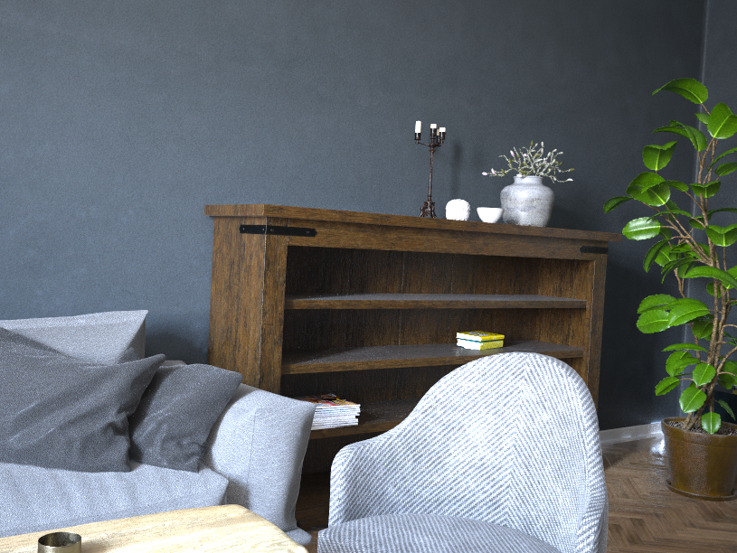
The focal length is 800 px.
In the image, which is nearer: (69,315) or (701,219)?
(69,315)

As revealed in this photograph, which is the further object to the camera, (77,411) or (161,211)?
(161,211)

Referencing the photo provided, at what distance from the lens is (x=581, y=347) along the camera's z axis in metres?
3.88

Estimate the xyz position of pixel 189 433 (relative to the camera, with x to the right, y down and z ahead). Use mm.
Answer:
(-497, 435, 2213)

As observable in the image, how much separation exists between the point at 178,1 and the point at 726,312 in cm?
274

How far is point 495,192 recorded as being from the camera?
394cm

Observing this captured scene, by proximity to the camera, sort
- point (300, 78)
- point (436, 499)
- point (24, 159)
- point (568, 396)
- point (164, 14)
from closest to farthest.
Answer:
point (568, 396), point (436, 499), point (24, 159), point (164, 14), point (300, 78)

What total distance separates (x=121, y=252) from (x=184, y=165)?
402 millimetres

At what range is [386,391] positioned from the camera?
3551mm

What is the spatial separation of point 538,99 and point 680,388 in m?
2.11

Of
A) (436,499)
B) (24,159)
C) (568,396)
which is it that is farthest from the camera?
(24,159)

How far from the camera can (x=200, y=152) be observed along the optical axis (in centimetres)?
300

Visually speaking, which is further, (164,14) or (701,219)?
(701,219)

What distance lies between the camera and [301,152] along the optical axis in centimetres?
326

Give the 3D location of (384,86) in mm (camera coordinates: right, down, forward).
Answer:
(70, -830, 3494)

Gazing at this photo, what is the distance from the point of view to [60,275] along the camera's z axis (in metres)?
2.72

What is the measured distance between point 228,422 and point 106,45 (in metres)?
1.41

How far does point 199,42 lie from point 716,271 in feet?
7.85

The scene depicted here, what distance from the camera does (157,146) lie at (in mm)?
2894

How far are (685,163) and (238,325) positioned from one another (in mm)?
3233

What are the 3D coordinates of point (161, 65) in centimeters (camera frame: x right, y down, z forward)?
(-75, -77, 288)

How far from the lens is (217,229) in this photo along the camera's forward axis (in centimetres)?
300

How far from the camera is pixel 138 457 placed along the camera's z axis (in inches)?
86.0
